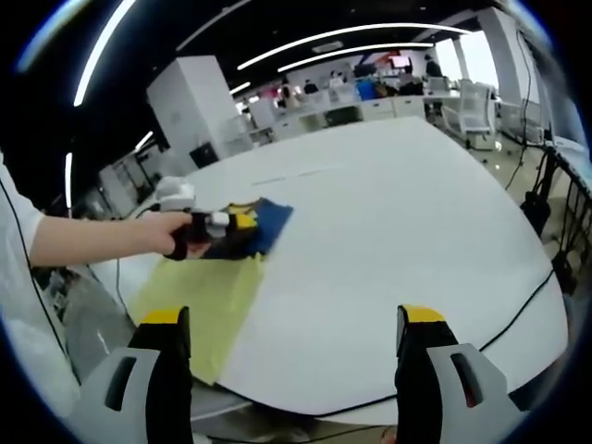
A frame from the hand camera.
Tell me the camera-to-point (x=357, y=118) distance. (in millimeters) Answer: About 2888 mm.
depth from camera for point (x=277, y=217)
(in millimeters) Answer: About 437 mm.
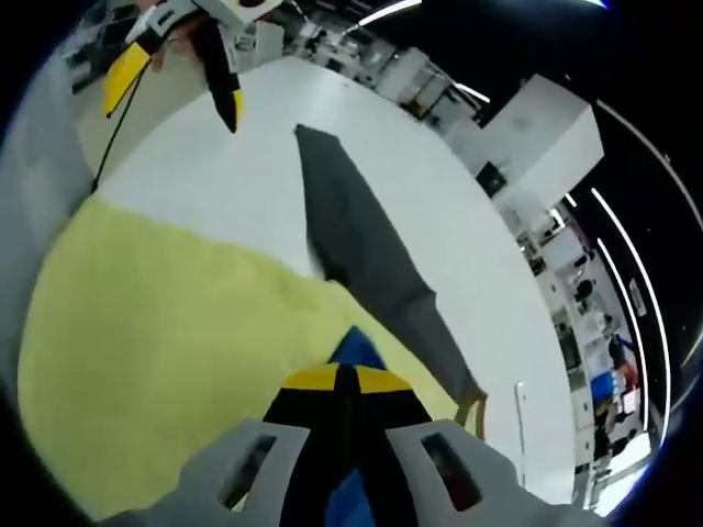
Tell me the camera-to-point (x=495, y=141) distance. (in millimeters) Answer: About 2227 mm.
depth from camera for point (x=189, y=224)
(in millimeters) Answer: About 157 mm.
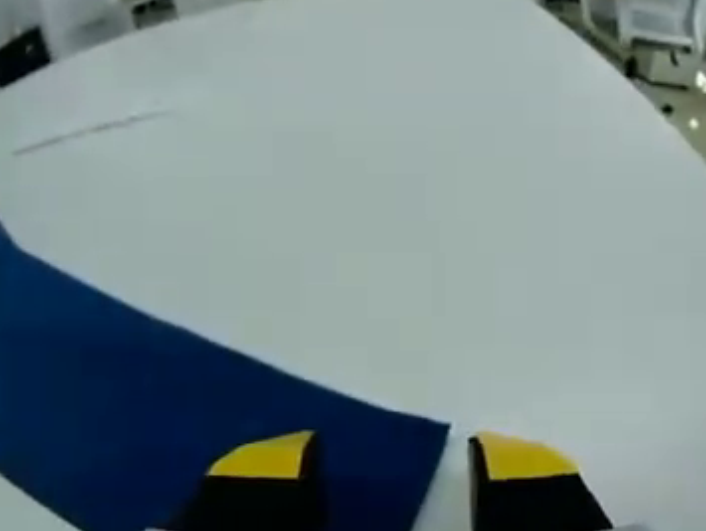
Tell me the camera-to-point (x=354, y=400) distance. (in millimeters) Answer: About 150 mm.
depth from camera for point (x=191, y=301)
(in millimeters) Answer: About 198 mm.
